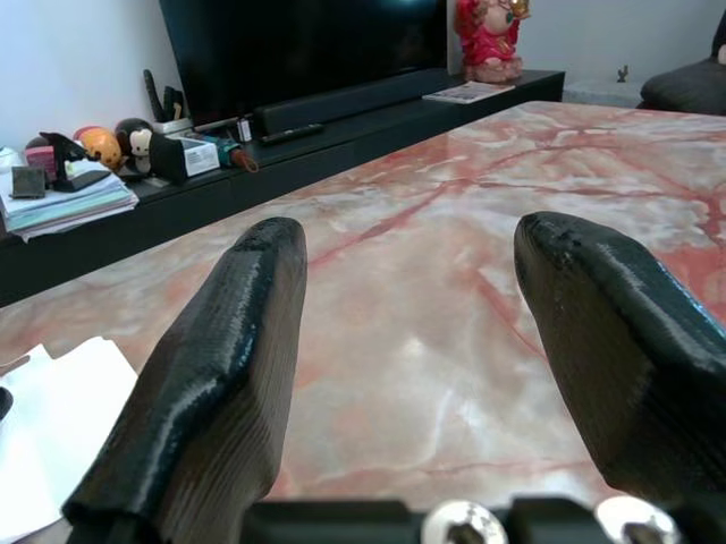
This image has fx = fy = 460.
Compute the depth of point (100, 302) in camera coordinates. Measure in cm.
35.5 cm

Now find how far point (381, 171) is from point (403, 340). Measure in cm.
30.0 cm

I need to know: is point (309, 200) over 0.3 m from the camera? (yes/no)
yes

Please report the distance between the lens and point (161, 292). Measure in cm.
35.4 cm

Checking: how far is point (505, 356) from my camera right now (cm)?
24.7 cm

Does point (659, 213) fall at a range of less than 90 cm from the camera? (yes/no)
yes

